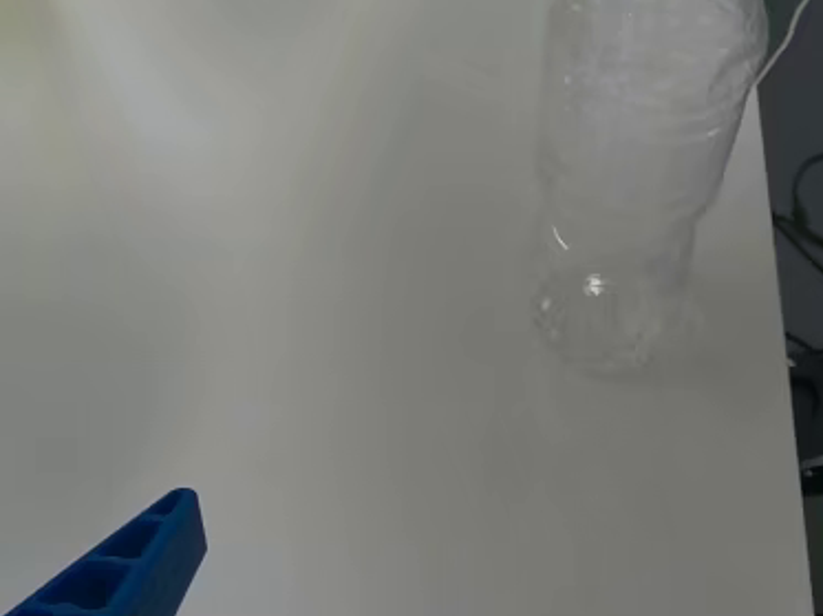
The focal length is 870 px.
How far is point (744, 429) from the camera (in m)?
0.347
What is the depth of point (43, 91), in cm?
44.0
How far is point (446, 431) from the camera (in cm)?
33.8
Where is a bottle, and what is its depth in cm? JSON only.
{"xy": [652, 56], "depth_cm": 23.3}
